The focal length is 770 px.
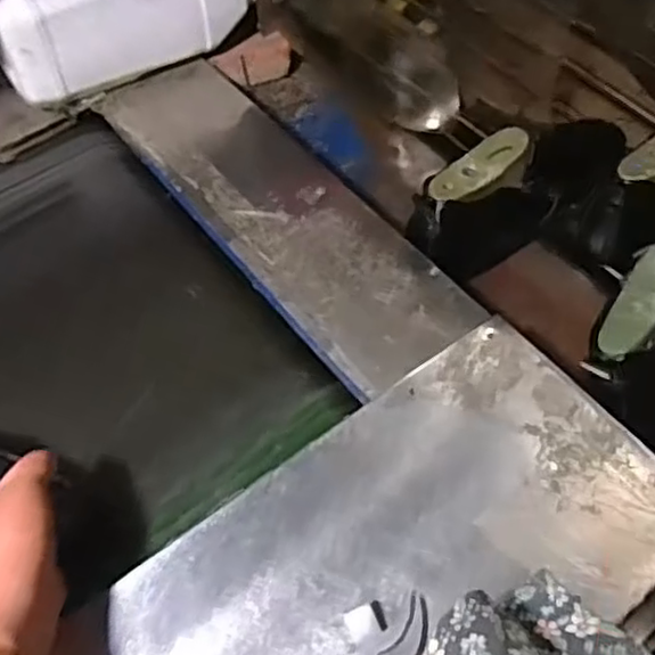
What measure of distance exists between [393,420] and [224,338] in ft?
0.552

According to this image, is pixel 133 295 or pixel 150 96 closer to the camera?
pixel 133 295

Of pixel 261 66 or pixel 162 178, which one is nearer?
pixel 162 178

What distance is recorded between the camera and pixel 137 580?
20.34 inches

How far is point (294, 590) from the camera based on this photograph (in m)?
0.523

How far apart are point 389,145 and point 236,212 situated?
224mm

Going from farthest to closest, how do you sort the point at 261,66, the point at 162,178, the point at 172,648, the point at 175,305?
the point at 261,66, the point at 162,178, the point at 175,305, the point at 172,648

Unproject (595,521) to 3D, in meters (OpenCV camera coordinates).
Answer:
(0.186, 0.134, 0.532)

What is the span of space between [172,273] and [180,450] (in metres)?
0.176

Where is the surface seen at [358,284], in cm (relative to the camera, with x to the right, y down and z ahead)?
(2.7, -3.8, 66.5)

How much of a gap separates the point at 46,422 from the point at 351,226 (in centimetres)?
31.0

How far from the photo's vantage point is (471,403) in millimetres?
585

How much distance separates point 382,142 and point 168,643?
566 millimetres

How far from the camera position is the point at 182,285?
0.700m

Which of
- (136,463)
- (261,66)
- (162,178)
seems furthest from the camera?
(261,66)

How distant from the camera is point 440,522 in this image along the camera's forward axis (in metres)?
0.538

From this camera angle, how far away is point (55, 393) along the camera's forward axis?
0.667 metres

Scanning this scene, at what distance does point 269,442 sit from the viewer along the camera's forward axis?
1.976ft

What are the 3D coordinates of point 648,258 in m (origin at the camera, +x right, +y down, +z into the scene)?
(0.255, -0.055, 0.595)

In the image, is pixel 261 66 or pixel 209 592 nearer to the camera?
pixel 209 592

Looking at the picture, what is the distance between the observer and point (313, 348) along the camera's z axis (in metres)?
0.634

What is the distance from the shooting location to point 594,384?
0.594 metres

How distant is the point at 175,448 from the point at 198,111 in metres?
0.394
